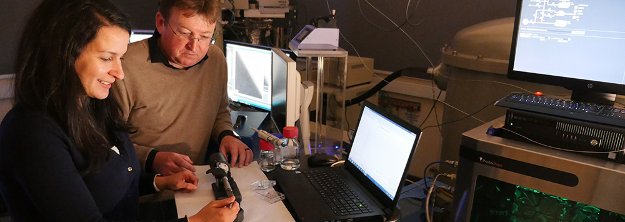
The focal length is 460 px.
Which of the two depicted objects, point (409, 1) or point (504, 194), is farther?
point (409, 1)

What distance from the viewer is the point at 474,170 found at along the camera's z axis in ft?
3.95

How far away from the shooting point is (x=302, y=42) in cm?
167

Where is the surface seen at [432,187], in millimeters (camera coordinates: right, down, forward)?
(357, 228, 1370)

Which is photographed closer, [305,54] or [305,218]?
[305,218]

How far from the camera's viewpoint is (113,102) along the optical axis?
1.22 m

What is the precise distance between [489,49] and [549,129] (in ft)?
2.11

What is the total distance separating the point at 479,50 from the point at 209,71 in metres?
1.01

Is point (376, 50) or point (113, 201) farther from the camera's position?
point (376, 50)

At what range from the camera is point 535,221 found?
1187 mm

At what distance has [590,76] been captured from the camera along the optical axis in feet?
3.81

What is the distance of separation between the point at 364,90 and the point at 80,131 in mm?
2091

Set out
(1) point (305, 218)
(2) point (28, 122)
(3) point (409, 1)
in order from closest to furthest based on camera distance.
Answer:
(2) point (28, 122) → (1) point (305, 218) → (3) point (409, 1)

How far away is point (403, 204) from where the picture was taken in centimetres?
155

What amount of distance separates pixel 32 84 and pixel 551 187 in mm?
1185

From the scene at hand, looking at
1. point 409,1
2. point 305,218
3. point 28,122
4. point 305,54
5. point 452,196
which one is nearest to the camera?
point 28,122

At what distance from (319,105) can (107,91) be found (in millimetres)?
842

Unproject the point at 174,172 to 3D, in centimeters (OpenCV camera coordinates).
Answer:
(-43, 19, 142)

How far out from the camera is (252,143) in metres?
2.02

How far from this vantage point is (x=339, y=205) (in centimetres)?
121

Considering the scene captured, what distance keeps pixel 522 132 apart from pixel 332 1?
7.68 feet

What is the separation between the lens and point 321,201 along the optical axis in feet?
4.05

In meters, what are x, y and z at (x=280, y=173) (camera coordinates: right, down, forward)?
(-0.10, 0.20, 1.44)
